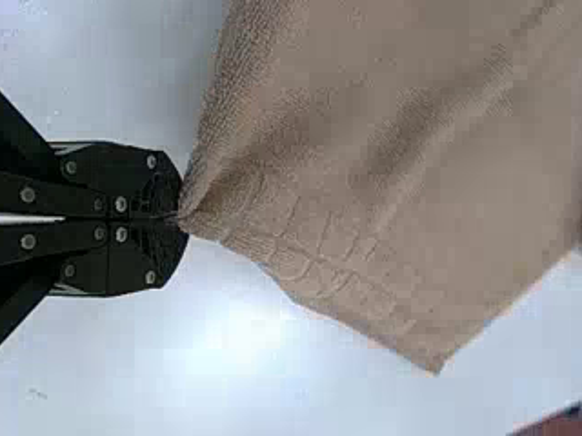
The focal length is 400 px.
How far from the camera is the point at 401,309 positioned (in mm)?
317

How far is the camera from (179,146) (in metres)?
0.247

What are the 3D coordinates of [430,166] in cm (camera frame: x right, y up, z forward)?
(10.1, 3.8, 27.8)

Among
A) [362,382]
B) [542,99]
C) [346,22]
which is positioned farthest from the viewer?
[362,382]

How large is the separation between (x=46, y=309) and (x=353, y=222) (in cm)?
21.7

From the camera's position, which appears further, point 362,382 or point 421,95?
point 362,382

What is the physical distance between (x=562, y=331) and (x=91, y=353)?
0.410 meters

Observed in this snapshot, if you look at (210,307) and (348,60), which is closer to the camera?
(348,60)

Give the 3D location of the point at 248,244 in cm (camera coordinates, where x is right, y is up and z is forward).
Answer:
(-2.7, -1.7, 26.0)

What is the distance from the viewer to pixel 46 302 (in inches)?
10.81

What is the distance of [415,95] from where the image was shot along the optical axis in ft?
0.857

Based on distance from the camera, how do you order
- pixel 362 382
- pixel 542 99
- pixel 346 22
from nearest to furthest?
pixel 346 22
pixel 542 99
pixel 362 382

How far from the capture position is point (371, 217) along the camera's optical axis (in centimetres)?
28.1

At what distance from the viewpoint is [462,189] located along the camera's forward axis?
0.290 metres

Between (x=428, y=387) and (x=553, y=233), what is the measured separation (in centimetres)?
18.1

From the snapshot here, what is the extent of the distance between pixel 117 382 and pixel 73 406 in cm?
3.8

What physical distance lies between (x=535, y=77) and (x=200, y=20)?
8.95 inches

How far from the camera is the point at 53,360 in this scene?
0.294m

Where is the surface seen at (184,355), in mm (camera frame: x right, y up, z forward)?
(-81, -105, 310)

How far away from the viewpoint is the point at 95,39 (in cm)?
21.7

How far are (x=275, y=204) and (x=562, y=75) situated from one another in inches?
8.87

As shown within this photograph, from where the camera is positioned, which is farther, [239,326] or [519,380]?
[519,380]

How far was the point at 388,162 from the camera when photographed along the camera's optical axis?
0.272 metres
